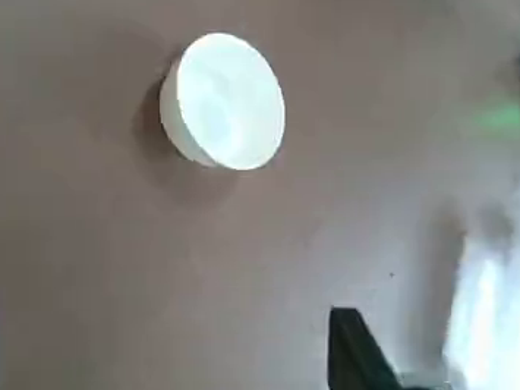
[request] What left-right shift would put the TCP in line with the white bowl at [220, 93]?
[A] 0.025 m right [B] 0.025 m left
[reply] A
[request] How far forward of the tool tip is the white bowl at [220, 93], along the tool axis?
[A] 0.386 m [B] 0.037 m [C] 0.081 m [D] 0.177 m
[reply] A
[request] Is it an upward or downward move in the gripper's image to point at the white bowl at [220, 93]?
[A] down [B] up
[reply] B
